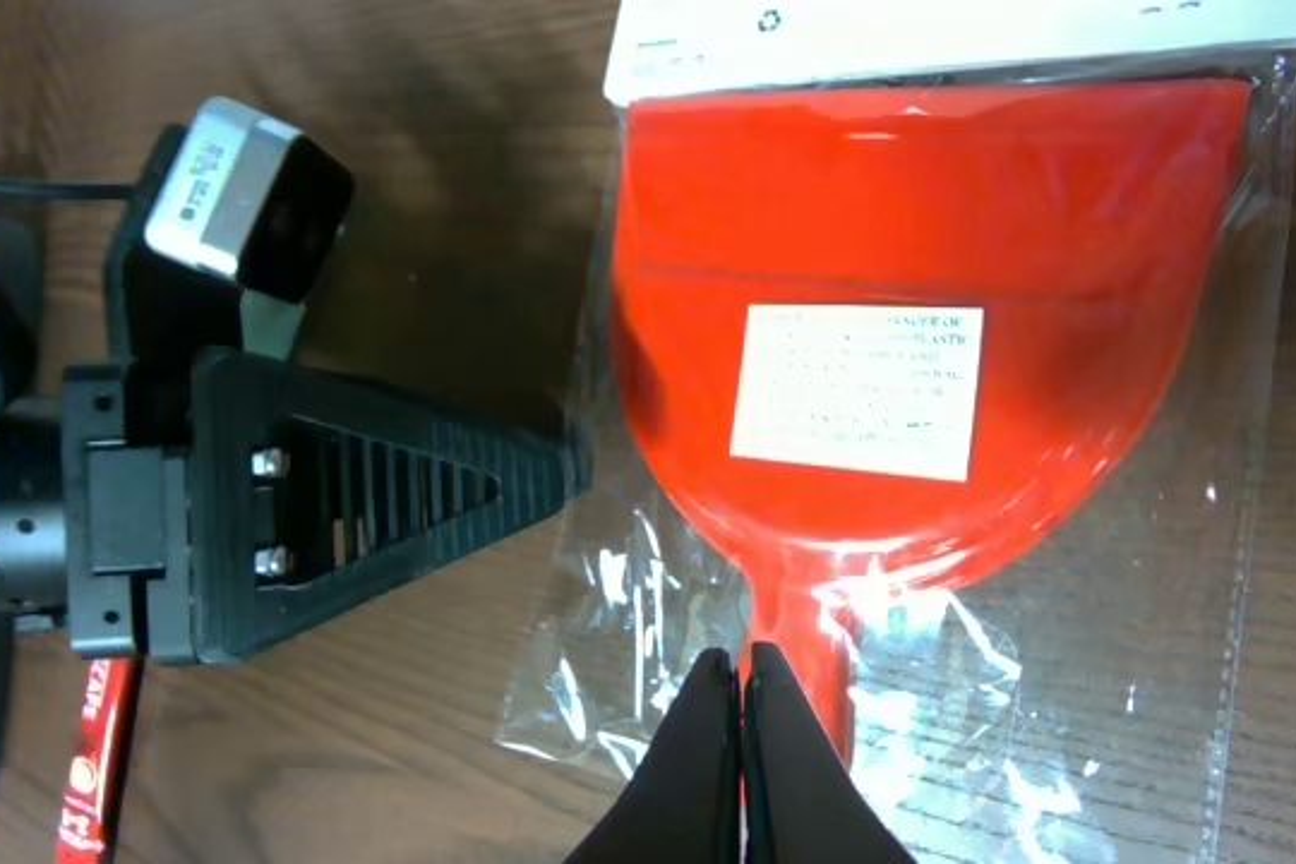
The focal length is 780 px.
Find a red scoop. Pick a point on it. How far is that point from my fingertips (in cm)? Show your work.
Where the fingertips would meet: at (726, 715), depth ~ 9.5 cm
Red scoop: at (1018, 202), depth ~ 18.0 cm
Ahead = object depth - fingertip depth = 18.0 - 9.5 = 8.5 cm
Right of the fingertips ~ 6.8 cm
Down from the fingertips ~ -8.7 cm
Straight-line distance = sqrt(ahead**2 + right**2 + down**2) = sqrt(8.5**2 + 6.8**2 + (-8.7)**2) = 13.9 cm
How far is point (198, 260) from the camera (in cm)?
18.0
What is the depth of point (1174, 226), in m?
0.165
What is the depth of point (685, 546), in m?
0.238
